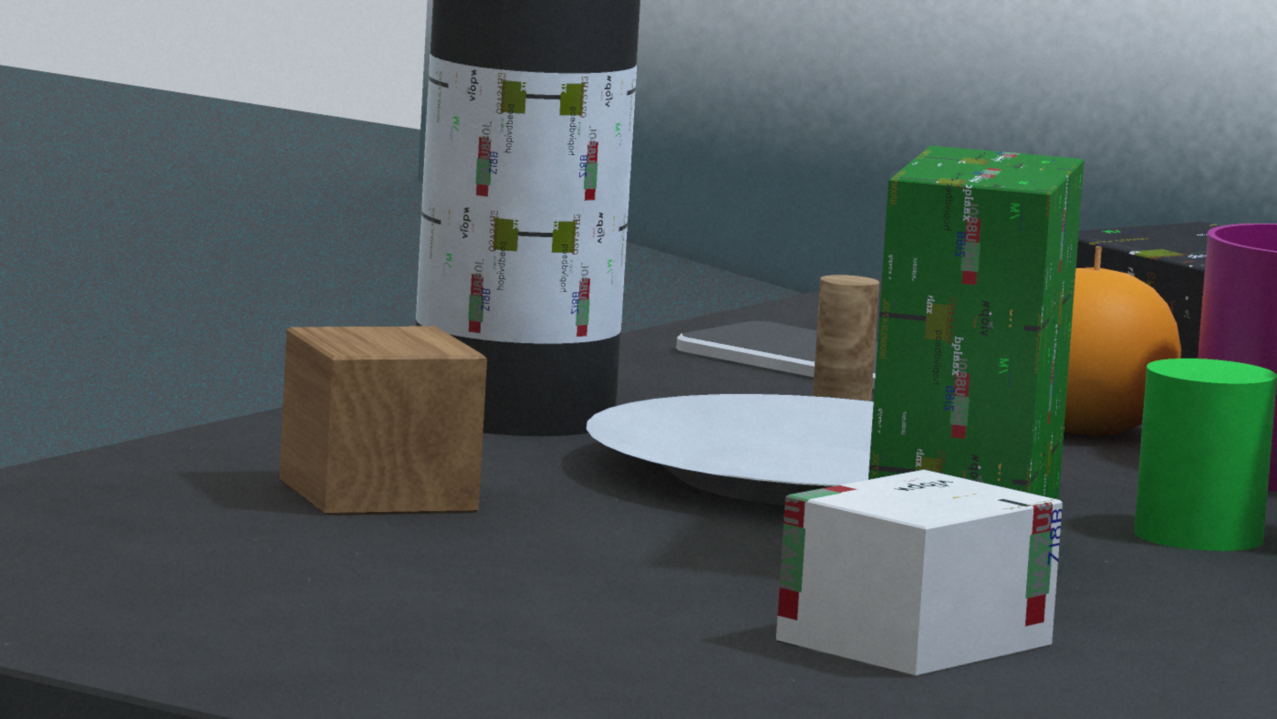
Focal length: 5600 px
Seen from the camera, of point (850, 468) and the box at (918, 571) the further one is point (850, 468).
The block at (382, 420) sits two hundred nineteen centimetres from the camera.
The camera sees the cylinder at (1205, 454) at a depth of two hundred twenty-two centimetres.
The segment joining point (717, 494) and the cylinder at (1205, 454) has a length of twenty centimetres.
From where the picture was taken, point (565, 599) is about two hundred seven centimetres away.
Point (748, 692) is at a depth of one hundred ninety-five centimetres.
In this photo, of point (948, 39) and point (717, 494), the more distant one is point (948, 39).
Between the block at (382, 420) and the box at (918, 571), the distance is thirty centimetres.
